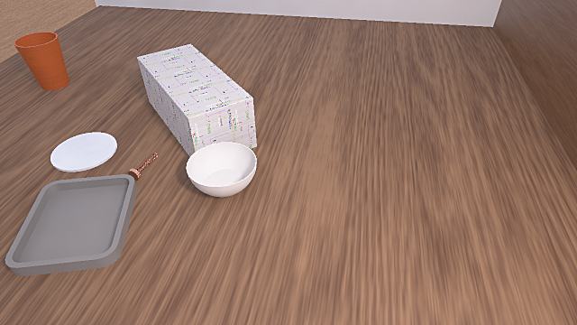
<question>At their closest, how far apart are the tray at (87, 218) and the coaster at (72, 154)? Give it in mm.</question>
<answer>37</answer>
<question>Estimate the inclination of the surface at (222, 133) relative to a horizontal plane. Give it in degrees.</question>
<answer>90</answer>
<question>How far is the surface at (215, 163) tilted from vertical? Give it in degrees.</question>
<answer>38</answer>
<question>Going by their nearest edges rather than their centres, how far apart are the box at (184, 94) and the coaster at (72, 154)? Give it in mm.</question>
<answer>89</answer>
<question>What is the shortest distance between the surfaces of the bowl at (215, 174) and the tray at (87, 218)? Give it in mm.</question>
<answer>82</answer>
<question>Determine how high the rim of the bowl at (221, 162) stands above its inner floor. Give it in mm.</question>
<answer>37</answer>
